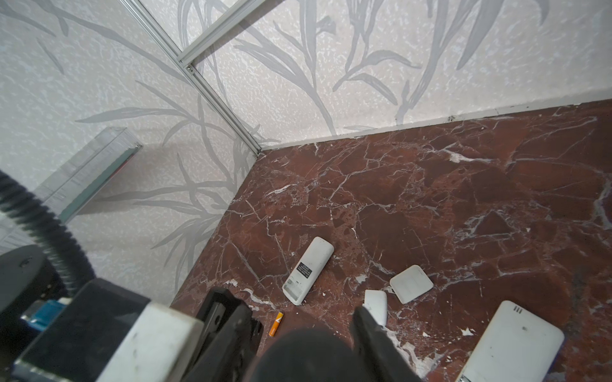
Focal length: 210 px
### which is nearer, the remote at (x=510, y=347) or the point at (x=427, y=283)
remote at (x=510, y=347)

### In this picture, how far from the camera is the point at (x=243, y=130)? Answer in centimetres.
89.9

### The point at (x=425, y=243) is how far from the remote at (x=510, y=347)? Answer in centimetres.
15.2

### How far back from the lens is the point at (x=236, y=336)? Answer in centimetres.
7.4

